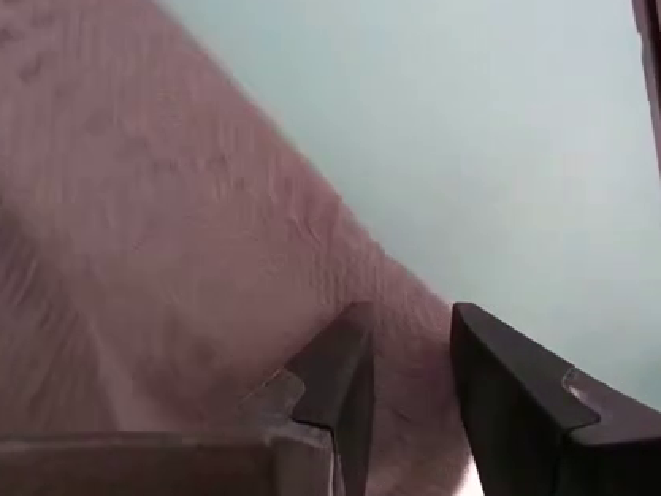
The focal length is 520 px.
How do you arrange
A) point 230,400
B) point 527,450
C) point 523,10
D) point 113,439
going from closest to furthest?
point 113,439 < point 527,450 < point 230,400 < point 523,10

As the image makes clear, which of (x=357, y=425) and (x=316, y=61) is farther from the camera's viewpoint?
(x=316, y=61)

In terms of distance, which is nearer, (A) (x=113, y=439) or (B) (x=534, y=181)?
(A) (x=113, y=439)

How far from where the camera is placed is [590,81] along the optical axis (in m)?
0.15

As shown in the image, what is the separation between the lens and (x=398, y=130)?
0.13 m

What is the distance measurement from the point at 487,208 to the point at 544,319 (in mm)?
34

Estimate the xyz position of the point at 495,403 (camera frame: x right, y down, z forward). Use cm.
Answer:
(2.5, 2.3, 7.6)

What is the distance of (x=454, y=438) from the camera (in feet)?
0.38

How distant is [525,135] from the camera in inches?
5.67

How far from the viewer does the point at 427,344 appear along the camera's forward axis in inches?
4.60

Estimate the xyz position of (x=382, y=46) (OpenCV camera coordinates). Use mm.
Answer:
(14, -53, 134)

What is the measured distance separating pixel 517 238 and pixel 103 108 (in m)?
0.11

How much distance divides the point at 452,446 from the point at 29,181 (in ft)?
0.34

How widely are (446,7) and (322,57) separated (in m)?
0.04

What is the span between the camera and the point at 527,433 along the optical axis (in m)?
0.07

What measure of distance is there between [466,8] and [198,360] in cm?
11.9

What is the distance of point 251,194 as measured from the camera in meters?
0.12

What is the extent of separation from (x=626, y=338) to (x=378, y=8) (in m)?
0.12

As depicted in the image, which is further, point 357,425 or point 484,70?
point 484,70

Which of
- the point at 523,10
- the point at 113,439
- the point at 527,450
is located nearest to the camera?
the point at 113,439

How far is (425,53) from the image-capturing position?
0.452ft

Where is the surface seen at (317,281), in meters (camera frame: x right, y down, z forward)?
(-0.003, 0.007, 0.115)

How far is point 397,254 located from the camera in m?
0.13
